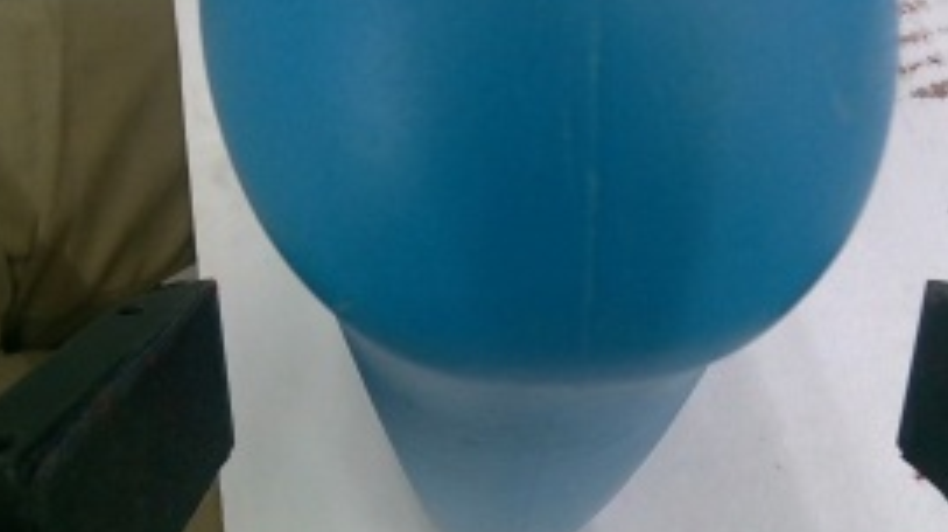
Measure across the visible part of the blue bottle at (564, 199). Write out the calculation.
Real span ~ 4.0 cm
Opposite edges: (253, 199), (862, 199)
Span in the image = 862 - 253 = 609 px
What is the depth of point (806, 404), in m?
0.205
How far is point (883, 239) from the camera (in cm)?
22.5
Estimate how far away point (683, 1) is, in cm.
4.1
